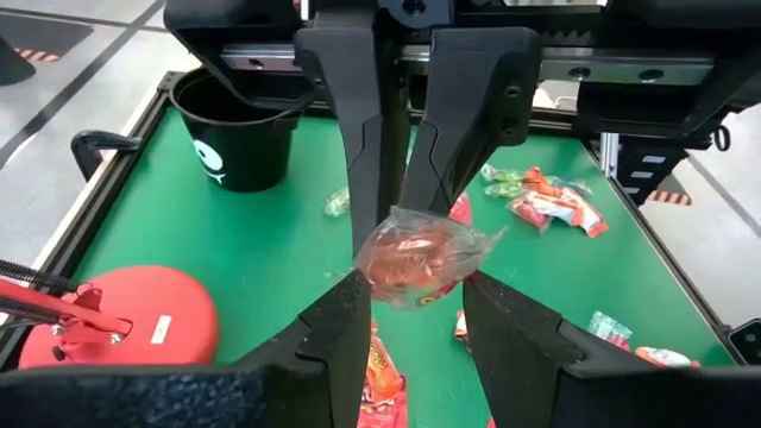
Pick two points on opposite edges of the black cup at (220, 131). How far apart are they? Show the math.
Physical size ≈ 13.3 cm
Edge pixels: (180, 112), (287, 162)
Size in pixels = √((287 - 180)² + (162 - 112)²) = 118 px
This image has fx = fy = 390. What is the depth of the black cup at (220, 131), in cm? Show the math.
Depth = focal length × physical size / size in pixels = 390 × 13.3 / 118 = 44.0 cm
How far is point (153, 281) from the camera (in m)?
0.367
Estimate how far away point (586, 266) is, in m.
0.498
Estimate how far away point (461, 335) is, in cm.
39.8
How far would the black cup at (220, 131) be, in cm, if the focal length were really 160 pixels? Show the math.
Depth = focal length × physical size / size in pixels = 160 × 13.3 / 118 = 18.0 cm
